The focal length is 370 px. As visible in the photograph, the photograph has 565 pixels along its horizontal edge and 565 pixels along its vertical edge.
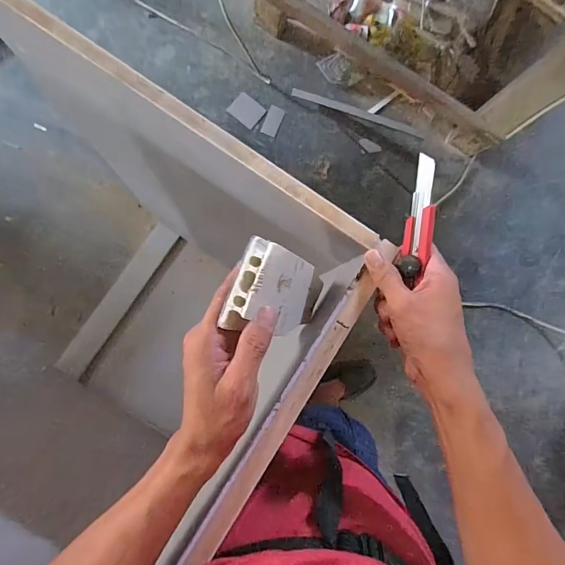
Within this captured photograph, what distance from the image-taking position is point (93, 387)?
1.225 m

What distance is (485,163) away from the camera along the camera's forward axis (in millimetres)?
1408

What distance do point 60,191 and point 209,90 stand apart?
0.639 m

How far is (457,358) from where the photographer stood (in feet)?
0.960

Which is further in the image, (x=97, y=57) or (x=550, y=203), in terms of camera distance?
(x=550, y=203)

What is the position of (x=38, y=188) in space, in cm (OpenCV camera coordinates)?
(-84.0, -32.5, 127.9)

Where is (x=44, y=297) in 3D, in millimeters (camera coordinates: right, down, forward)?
(-800, 51, 1245)

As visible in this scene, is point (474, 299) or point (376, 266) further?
point (474, 299)

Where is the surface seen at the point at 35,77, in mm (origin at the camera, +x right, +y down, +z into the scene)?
(-795, -659, 1195)

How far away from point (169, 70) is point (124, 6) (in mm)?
257

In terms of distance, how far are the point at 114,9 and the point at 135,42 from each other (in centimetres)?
13.1

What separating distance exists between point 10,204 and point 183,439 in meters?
1.338

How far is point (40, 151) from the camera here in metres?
1.252

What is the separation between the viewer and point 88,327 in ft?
4.026

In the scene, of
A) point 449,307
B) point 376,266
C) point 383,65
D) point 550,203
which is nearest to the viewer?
point 449,307

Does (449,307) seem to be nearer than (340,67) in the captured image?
Yes

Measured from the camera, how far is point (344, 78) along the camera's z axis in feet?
4.476

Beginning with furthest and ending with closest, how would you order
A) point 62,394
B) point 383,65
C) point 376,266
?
point 383,65 > point 62,394 > point 376,266

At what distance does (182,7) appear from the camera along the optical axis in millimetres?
1327

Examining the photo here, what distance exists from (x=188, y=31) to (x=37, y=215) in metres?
0.841

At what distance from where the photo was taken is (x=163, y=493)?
275 millimetres

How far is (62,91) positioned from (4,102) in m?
0.190

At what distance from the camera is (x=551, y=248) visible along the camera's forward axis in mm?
1537
